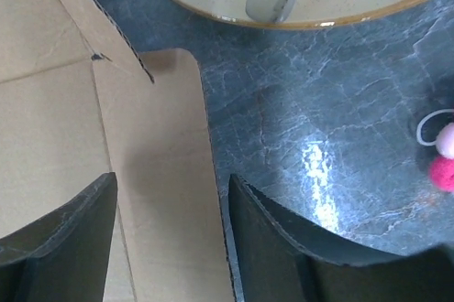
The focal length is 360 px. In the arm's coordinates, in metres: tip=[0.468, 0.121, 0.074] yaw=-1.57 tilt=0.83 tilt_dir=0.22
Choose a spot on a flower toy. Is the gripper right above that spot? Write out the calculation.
Flower toy: at (450, 170)
Going straight down, the gripper lands at: (179, 176)
Gap right in the picture ≈ 0.120 m
Gap up in the picture ≈ 0.002 m
Picture right, in the arm's axes = (cos(yaw), sin(yaw)) = (cos(-1.57), sin(-1.57)) = (0.001, -1.000)
Picture up, in the arm's axes = (-sin(yaw), cos(yaw)) = (1.000, 0.001)
Move = gap right × picture right + gap up × picture up = 0.120 × (0.001, -1.000) + 0.002 × (1.000, 0.001) = (0.002, -0.120) m
Target = tip + move = (0.468, 0.121) + (0.002, -0.120) = (0.470, 0.001) m
Distance to move = √(0.002² + (-0.120)²) = 0.120 m
Lined up (within 0.02 m)? 0.120 ≥ 0.02, so no
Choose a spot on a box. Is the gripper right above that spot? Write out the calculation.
Box: at (20, 97)
Going straight down, the gripper lands at: (179, 176)
Gap right in the picture ≈ -0.086 m
Gap up in the picture ≈ 0.037 m
Picture right, in the arm's axes = (cos(yaw), sin(yaw)) = (cos(-1.57), sin(-1.57)) = (0.001, -1.000)
Picture up, in the arm's axes = (-sin(yaw), cos(yaw)) = (1.000, 0.001)
Move = gap right × picture right + gap up × picture up = -0.086 × (0.001, -1.000) + 0.037 × (1.000, 0.001) = (0.037, 0.086) m
Target = tip + move = (0.468, 0.121) + (0.037, 0.086) = (0.505, 0.207) m
Distance to move = √(0.037² + 0.086²) = 0.094 m
Lined up (within 0.02 m)? 0.094 ≥ 0.02, so no
